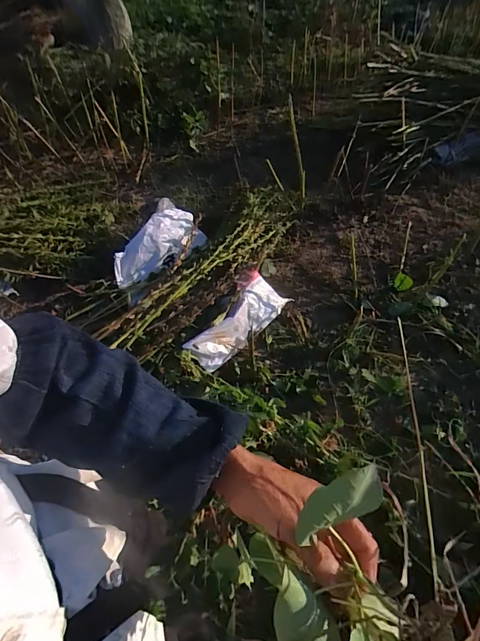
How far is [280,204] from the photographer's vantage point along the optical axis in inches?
74.50

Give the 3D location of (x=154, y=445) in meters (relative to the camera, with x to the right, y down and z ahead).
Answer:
(-0.072, 0.105, 0.308)

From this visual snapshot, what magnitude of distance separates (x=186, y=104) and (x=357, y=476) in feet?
9.02

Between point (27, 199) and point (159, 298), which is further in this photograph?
point (27, 199)

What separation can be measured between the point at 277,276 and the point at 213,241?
1.176 ft

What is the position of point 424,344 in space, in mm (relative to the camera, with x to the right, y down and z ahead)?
(706, 93, 1402)

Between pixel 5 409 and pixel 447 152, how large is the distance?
2.30m

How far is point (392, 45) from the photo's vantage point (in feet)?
5.86

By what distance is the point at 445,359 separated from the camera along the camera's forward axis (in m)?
1.35

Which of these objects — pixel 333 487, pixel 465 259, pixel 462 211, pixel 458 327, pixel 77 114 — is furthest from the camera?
pixel 77 114

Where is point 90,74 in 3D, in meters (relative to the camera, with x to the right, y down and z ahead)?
(-0.933, -1.539, 2.290)

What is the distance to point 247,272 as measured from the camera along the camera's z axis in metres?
1.51

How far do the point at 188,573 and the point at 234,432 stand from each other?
0.91 meters

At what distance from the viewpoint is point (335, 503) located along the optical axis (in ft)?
0.88

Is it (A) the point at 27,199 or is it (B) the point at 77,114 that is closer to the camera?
(A) the point at 27,199

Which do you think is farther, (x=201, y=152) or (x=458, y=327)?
(x=201, y=152)

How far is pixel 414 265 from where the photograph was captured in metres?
1.62

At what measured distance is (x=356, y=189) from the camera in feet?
5.88

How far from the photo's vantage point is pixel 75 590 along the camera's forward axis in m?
0.32

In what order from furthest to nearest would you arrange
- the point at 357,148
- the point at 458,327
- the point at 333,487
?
the point at 357,148 > the point at 458,327 > the point at 333,487

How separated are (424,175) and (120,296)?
163.0cm

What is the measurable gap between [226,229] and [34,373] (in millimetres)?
1493

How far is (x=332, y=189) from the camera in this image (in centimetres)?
188.2
